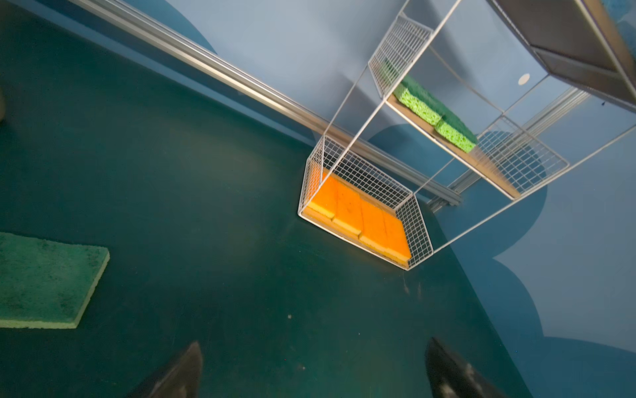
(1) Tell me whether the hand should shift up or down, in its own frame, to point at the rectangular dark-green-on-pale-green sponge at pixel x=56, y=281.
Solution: Down.
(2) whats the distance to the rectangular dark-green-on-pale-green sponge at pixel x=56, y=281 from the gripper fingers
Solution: Approximately 254 mm.
